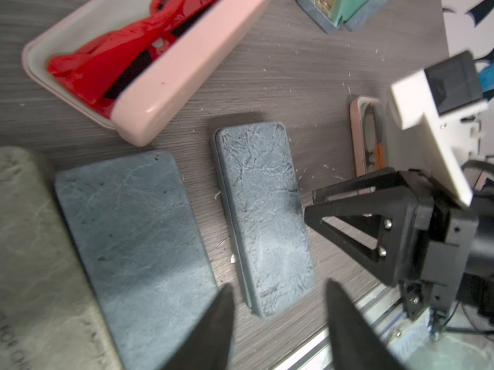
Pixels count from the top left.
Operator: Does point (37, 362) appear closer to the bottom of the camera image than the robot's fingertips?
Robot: Yep
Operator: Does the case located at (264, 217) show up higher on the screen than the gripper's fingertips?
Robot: Yep
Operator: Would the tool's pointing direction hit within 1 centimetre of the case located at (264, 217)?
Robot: Nope
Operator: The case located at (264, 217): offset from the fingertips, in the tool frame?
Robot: 1.0 cm left, 2.2 cm down and 8.4 cm forward
